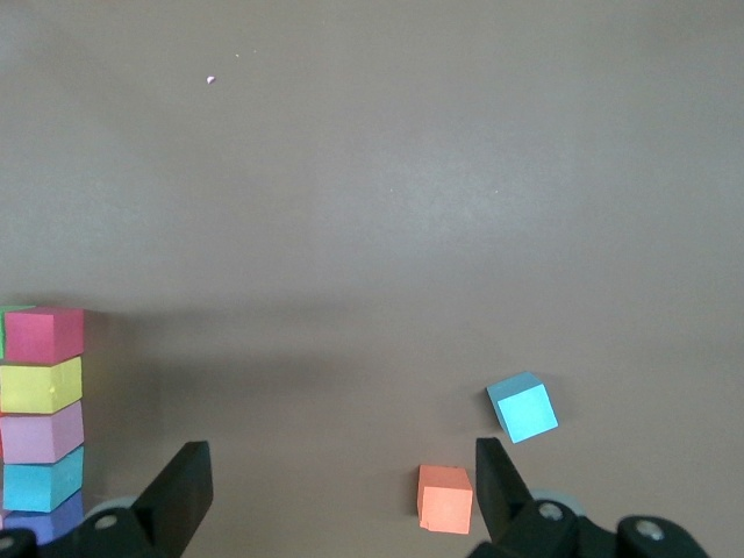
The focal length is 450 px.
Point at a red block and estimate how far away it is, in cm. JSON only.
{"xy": [42, 334], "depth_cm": 54.1}
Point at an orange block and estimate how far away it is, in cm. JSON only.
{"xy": [445, 488], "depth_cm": 57.0}
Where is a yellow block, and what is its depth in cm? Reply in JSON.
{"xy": [29, 388], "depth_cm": 54.7}
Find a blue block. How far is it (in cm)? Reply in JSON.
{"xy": [520, 400], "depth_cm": 55.8}
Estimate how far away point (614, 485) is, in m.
0.621
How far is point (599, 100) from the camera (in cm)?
57.6
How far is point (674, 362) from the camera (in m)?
0.606
